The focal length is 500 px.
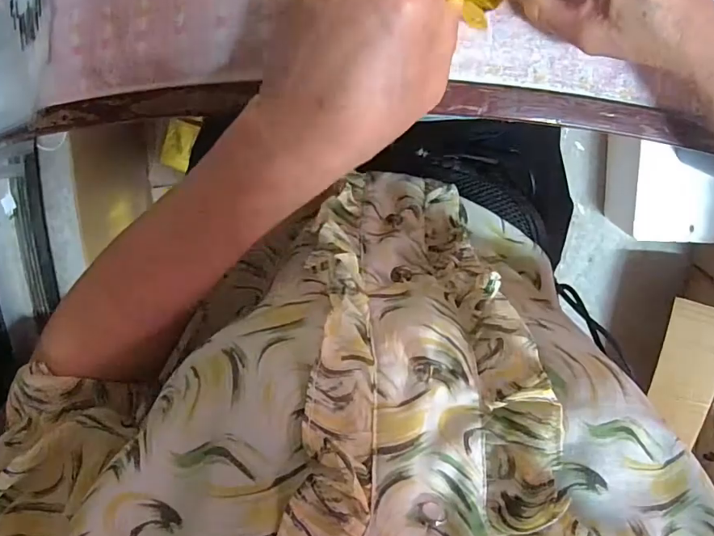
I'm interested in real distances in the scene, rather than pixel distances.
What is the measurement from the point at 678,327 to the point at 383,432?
949 mm

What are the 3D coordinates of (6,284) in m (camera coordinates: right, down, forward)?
(-0.870, 0.017, 1.011)

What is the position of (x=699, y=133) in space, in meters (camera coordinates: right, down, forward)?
(0.227, -0.097, 0.269)

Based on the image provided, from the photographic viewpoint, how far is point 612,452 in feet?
0.559

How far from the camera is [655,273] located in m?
1.014

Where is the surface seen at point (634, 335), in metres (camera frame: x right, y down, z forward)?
(0.680, 0.155, 1.083)

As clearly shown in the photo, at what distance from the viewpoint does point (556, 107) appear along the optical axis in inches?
10.94

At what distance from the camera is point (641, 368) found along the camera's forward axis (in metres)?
1.108

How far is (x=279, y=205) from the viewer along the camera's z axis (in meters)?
0.227

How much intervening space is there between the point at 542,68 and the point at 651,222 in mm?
725

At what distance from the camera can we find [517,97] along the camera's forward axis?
0.922 ft

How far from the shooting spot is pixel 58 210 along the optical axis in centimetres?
110.5

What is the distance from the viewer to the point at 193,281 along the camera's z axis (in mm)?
234

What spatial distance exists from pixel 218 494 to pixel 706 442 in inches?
10.59

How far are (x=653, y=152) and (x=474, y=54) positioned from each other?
2.289ft

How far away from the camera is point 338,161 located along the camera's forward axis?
0.220 meters

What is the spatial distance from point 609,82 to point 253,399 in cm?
27.5
